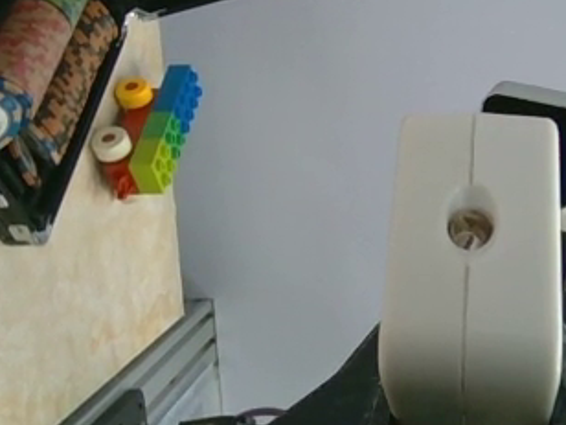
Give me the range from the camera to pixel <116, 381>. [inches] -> That's 27in.
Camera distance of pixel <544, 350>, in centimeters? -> About 9cm from the camera.
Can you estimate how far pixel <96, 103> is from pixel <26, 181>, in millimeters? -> About 94mm, straight-line.
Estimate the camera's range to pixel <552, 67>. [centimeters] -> It's about 78cm away.
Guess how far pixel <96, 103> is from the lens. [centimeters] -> The camera is 58cm from pixel <96, 103>.
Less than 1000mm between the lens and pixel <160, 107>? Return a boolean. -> True
